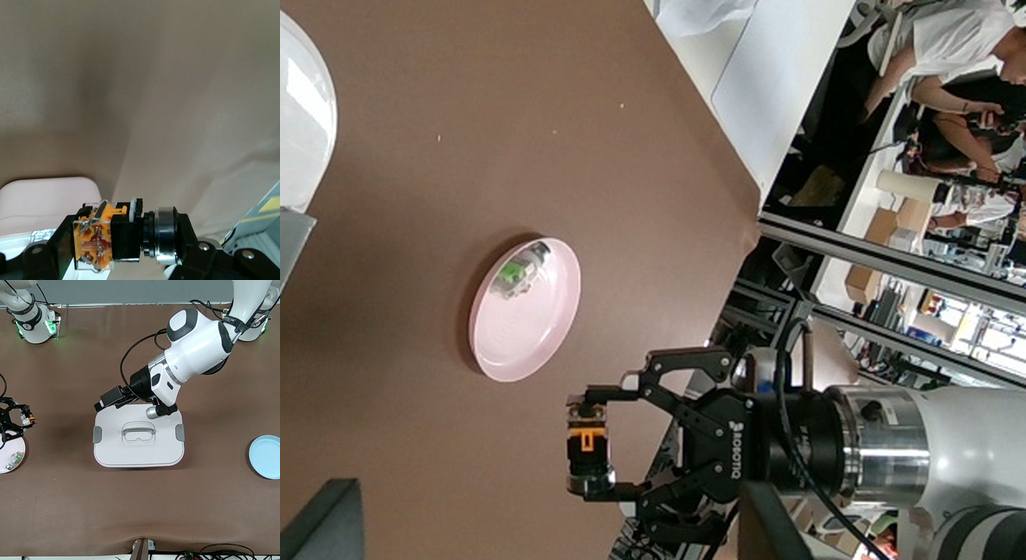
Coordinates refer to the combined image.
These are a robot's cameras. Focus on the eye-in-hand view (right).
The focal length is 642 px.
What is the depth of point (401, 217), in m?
0.59
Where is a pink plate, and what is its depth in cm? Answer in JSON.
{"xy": [541, 341], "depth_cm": 82.0}
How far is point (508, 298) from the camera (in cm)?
74.2
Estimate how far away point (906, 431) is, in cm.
39.1
